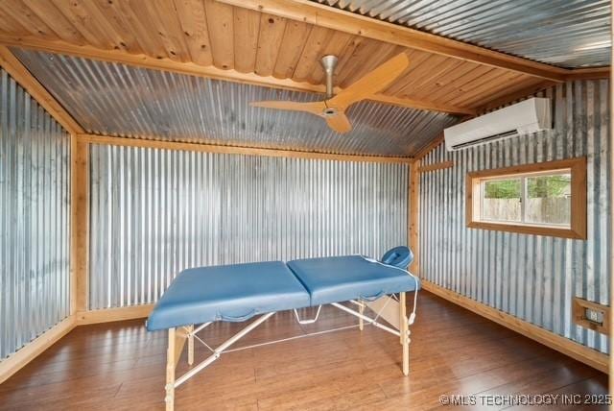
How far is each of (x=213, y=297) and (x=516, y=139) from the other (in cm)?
386

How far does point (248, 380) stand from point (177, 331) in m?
0.84

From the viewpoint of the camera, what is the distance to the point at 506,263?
3.07m

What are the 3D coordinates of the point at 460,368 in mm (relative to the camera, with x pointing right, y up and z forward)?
(1493, -1576, 2252)

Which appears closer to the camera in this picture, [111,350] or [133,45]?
[133,45]

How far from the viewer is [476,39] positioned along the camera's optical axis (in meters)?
1.82

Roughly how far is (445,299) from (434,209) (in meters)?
1.54

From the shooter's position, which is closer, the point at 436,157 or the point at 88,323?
the point at 88,323

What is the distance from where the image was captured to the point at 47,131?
2.53 meters

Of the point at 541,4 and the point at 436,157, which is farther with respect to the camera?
the point at 436,157

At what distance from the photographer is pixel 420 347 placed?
261 centimetres

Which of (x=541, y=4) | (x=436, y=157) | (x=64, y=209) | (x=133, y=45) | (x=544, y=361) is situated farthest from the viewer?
(x=436, y=157)

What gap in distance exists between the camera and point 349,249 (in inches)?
168

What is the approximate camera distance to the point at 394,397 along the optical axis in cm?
192

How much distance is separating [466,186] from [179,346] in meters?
4.16

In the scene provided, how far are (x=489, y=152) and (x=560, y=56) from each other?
1405mm

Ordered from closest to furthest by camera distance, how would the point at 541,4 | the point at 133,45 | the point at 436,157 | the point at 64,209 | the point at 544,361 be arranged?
the point at 541,4, the point at 133,45, the point at 544,361, the point at 64,209, the point at 436,157

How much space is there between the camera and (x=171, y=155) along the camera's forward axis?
337cm

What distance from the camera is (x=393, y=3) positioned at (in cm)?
150

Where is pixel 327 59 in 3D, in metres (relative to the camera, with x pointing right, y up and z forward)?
(0.18, 1.27, 2.02)

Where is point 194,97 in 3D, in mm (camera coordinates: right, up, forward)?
(-1263, 1210, 2604)

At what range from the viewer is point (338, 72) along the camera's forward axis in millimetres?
2309

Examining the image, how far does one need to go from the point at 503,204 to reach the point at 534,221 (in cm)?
45
